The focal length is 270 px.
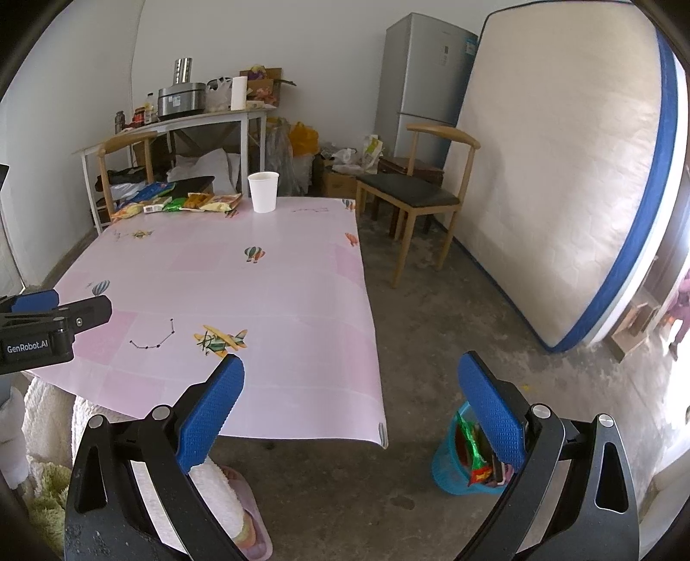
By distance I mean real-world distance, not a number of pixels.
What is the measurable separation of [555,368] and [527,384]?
0.695ft

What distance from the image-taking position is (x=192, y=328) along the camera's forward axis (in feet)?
0.879

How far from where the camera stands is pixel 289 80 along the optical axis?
170.4cm

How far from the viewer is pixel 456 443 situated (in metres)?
0.418

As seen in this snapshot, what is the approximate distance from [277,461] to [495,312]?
1.046 meters

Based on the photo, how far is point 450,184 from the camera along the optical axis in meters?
1.605

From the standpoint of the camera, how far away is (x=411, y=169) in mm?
1252

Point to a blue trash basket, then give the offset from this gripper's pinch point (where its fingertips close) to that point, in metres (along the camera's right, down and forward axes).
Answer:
[459,458], offset (0.206, 0.298, 0.271)

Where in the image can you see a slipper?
(252, 522)

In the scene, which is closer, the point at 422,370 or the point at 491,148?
the point at 422,370

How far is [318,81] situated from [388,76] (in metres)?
0.597

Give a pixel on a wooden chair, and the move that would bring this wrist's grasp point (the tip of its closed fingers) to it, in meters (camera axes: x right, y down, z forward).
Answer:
[425, 194], offset (0.299, -0.406, 0.891)

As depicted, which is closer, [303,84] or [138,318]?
[138,318]

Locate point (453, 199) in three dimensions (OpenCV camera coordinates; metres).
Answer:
(0.430, -0.362, 1.032)

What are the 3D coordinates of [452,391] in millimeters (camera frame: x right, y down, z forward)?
(313, 334, 741)

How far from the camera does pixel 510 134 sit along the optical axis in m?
1.031

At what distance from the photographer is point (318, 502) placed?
1.478 ft

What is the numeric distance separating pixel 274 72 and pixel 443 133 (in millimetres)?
1644

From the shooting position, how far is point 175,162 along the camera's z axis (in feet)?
4.510

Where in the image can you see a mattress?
[574, 173]

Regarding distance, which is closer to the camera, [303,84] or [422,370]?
[422,370]

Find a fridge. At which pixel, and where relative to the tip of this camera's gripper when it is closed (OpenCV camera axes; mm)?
(425,82), offset (504, -1437, 1263)

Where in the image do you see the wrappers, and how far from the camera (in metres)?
[194, 202], 0.532 metres
